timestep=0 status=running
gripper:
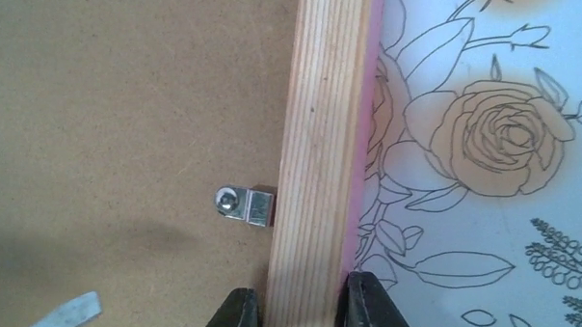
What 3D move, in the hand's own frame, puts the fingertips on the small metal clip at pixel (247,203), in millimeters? left: 9 millimeters, up: 21 millimeters and forward: 13 millimeters
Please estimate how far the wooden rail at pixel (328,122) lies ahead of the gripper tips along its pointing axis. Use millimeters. 12 millimeters
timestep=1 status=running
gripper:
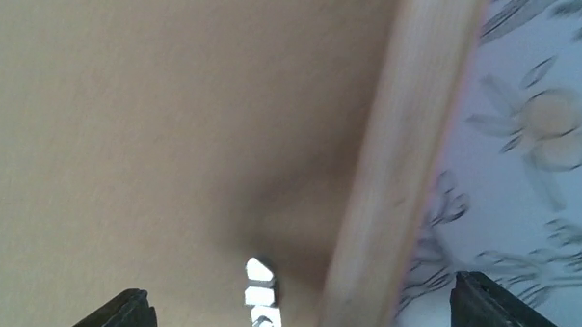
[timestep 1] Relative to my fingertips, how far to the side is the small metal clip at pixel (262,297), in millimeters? left: 6 millimeters
